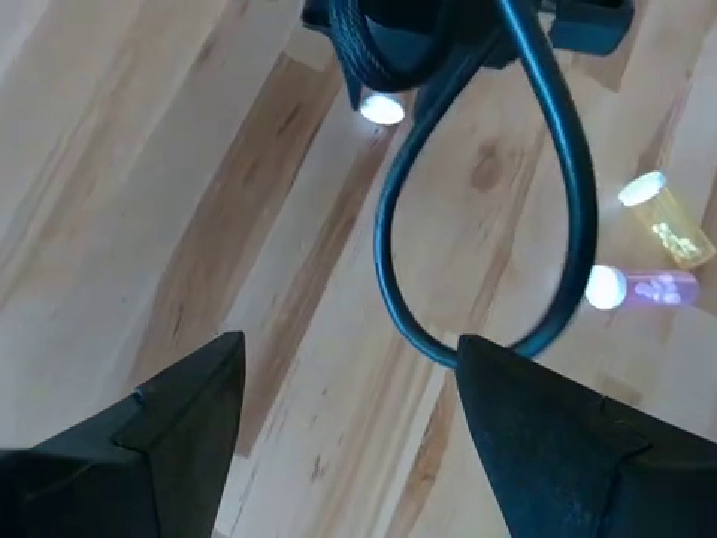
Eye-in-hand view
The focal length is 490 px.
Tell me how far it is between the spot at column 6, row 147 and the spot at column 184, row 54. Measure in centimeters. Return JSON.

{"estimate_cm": 11.5}

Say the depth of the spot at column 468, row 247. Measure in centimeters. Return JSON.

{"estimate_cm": 31.0}

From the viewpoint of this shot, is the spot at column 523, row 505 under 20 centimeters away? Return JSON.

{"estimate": true}

